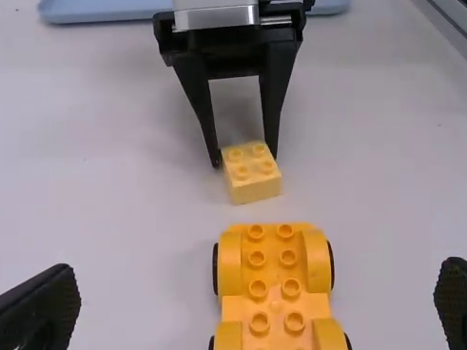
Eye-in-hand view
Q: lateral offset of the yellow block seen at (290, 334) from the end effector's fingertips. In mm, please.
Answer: Approximately 15 mm right.
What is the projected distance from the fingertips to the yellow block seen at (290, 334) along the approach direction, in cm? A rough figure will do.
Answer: I'd say 4 cm.
